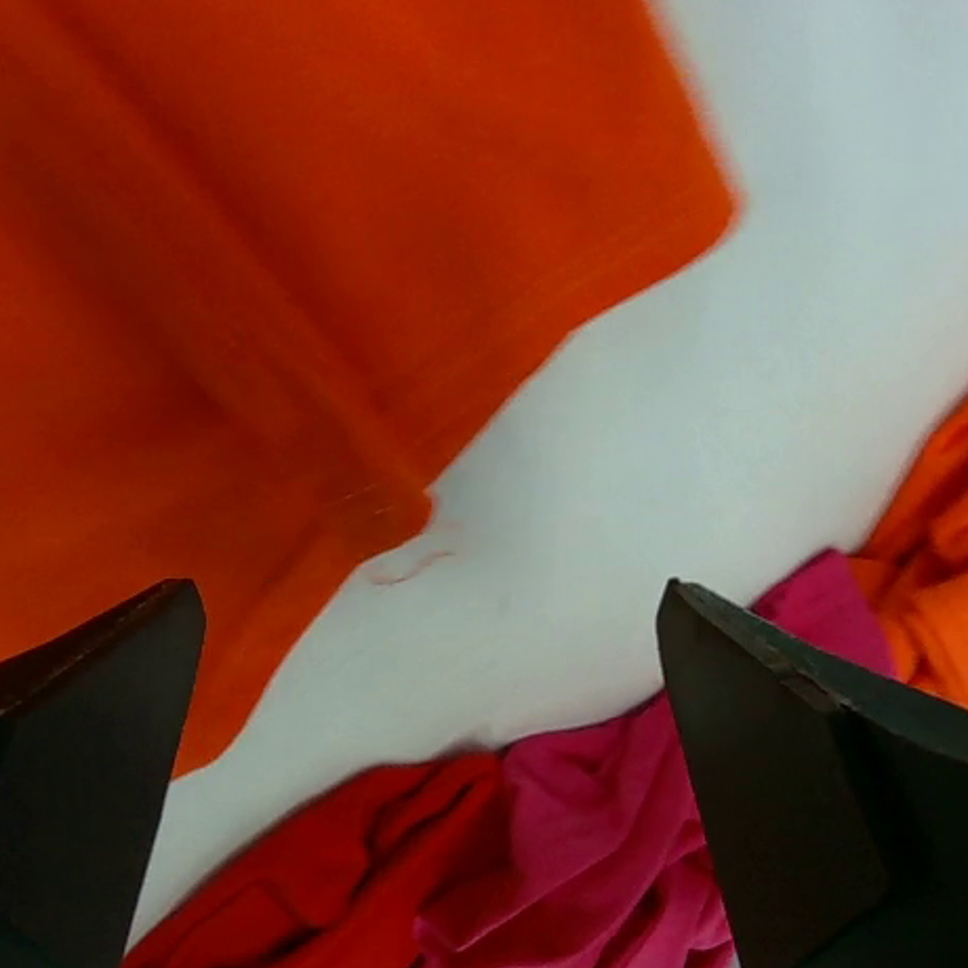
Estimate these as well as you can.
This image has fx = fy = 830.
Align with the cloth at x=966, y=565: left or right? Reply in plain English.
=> To line up with the cloth at x=966, y=565, the gripper must shift right.
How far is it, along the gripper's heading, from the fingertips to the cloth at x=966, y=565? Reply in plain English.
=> The approach-axis offset between the TCP and the cloth at x=966, y=565 is 9.9 cm.
